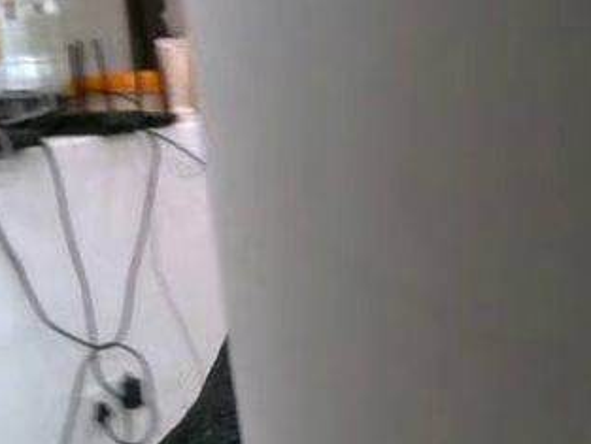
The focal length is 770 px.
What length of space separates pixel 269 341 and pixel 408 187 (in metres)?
0.016

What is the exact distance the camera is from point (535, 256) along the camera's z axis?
0.143 ft

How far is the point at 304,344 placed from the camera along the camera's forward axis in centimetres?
5.2

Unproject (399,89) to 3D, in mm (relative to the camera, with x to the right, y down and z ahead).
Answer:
(6, -8, 44)

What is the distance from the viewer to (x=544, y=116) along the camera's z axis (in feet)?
0.138

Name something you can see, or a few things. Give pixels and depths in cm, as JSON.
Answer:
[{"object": "leg tube", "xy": [539, 239], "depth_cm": 4.3}]

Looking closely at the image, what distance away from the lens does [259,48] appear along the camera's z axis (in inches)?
1.88

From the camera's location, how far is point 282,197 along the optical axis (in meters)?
0.050

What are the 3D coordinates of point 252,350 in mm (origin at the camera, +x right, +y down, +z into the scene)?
(-3, 9, 57)

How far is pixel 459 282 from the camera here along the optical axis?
0.148 ft

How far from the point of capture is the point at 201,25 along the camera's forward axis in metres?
0.052

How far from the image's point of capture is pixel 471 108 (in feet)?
0.141
